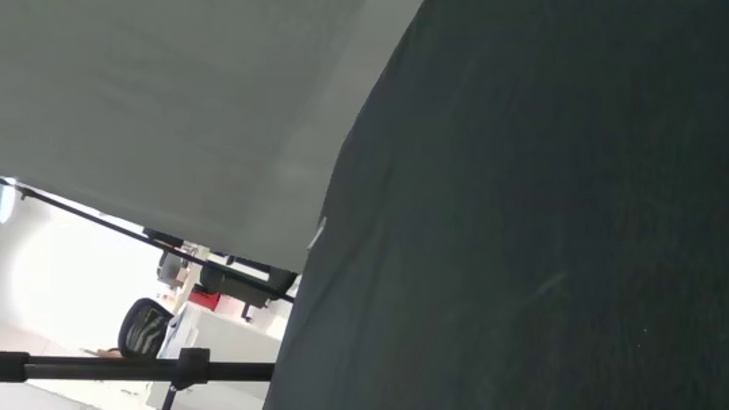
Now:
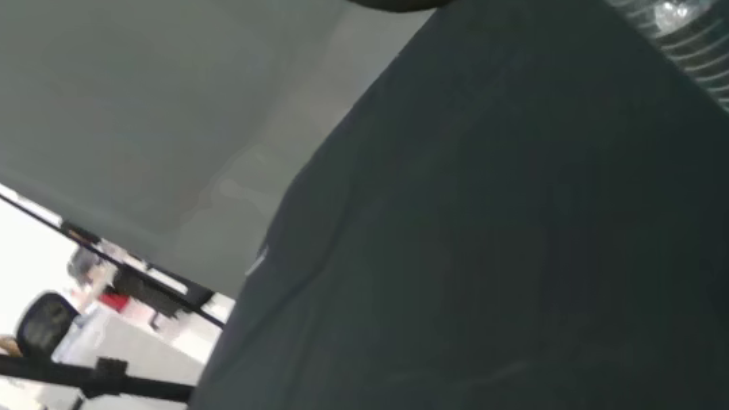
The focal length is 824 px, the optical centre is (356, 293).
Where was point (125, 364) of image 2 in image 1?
[207, 351]
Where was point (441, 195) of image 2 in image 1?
[472, 129]
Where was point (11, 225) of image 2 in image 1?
[98, 242]
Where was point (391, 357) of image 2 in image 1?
[440, 297]
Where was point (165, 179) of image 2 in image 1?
[220, 168]
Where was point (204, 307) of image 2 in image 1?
[289, 292]
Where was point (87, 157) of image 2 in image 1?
[144, 160]
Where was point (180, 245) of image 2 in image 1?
[246, 231]
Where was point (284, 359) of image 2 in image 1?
[348, 320]
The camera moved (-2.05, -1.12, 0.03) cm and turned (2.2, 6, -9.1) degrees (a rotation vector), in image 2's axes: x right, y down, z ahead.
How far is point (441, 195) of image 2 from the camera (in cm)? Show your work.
Match in image 1: (472, 129)
Lens distortion: small
Without the rotation = (472, 129) rotated by (-2.2, -6, 9.1) degrees = (406, 176)
Shift in x = 406 - 441 = -35 px
Pixels from centre = 406 - 356 = 50 px
Depth = (focal length · move right - pixels from centre · move ahead) / shift = (824 · (-2.05) - 50 · 0.03) / (-35) = (-1689.2 - 1.5) / (-35) = -1690.7 / (-35) = 48.3 cm
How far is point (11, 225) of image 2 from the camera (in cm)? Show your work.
Match in image 1: (98, 242)
Lens distortion: small
Without the rotation = (98, 242) rotated by (-2.2, -6, 9.1) degrees = (10, 224)
Shift in x = 10 - 11 = -1 px, too small to triangulate
Estimated depth ≈ 554.0 cm
